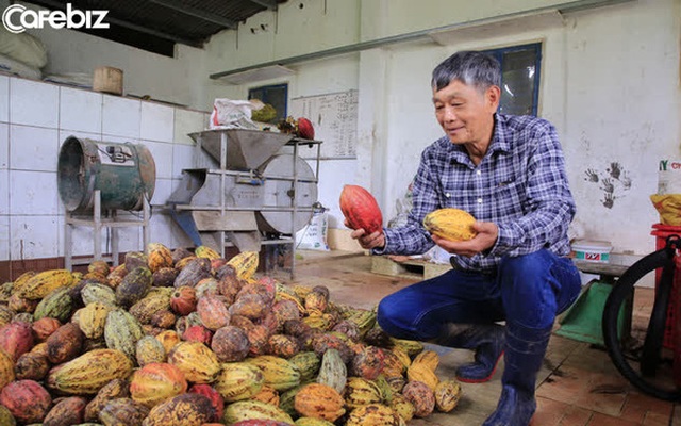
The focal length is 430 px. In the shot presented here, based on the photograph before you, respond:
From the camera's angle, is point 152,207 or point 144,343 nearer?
point 144,343

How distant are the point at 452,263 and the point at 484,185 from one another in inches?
15.6

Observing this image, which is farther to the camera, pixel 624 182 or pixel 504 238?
pixel 624 182

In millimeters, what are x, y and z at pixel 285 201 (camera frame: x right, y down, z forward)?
(-608, -124, 4812)

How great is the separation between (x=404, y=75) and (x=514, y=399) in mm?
5762

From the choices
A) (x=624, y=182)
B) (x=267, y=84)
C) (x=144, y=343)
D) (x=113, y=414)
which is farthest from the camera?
(x=267, y=84)

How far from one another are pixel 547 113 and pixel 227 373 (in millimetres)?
5207

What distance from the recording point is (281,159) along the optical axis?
184 inches

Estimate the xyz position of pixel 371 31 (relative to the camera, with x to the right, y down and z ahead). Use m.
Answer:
(0.48, -2.76, 6.60)

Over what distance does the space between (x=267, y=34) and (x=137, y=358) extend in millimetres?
8007

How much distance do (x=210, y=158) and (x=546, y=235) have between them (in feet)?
12.9

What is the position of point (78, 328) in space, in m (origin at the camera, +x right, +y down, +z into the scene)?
(-0.98, 0.43, 1.62)

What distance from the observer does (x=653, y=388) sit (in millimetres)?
2008

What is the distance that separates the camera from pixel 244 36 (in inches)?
346

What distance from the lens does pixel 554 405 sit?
1.89 m

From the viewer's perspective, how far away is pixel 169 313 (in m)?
1.79

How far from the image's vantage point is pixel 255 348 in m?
1.60

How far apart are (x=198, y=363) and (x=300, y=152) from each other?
667 cm

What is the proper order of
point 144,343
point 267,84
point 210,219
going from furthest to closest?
1. point 267,84
2. point 210,219
3. point 144,343

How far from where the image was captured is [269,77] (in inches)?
329

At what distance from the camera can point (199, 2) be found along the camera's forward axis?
7.85m

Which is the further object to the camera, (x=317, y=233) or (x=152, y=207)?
(x=317, y=233)

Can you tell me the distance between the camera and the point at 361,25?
679 centimetres
